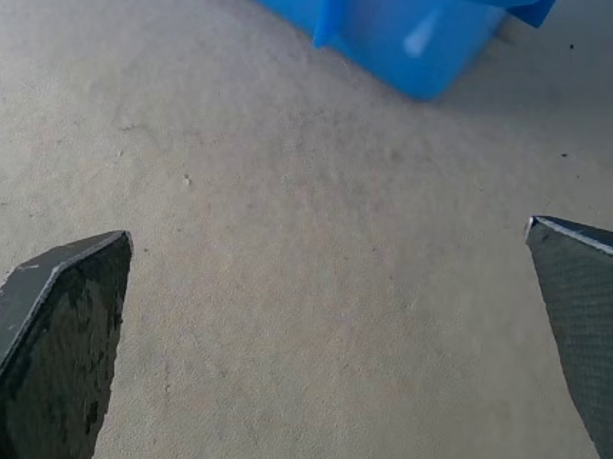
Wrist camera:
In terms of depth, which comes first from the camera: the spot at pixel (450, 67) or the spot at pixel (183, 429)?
The spot at pixel (183, 429)
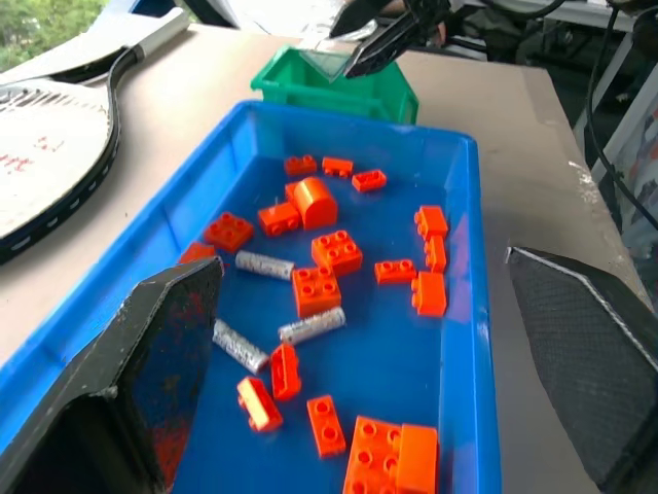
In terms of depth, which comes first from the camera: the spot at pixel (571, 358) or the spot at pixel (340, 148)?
The spot at pixel (571, 358)
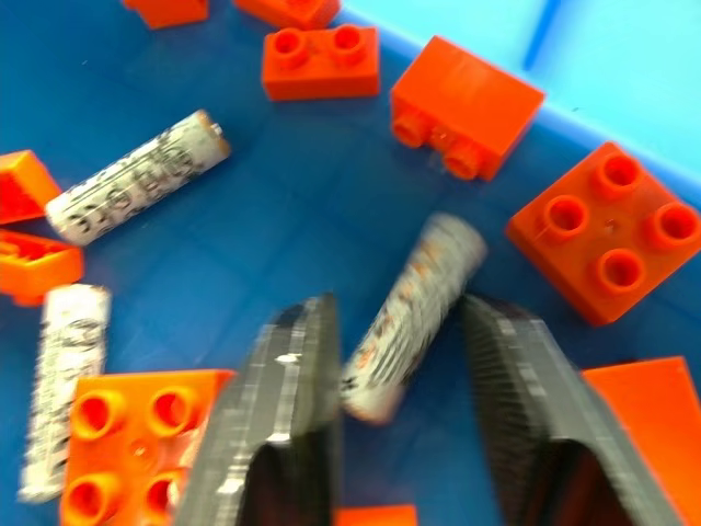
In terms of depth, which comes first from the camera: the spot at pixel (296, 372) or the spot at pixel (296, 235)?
The spot at pixel (296, 372)
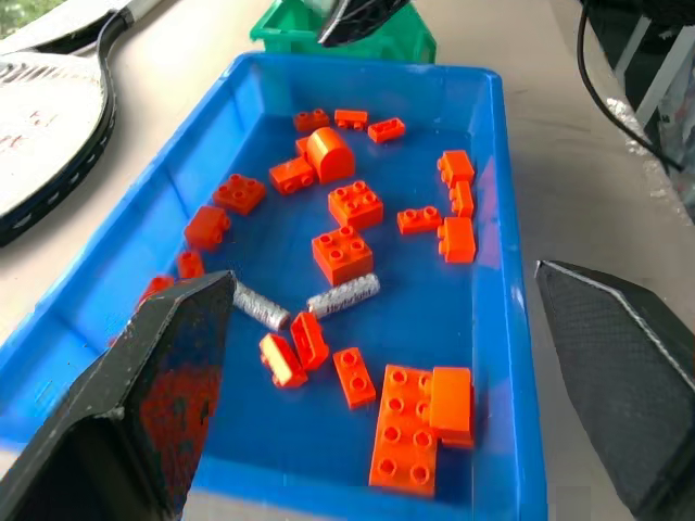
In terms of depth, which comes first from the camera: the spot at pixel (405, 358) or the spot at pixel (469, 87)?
The spot at pixel (405, 358)
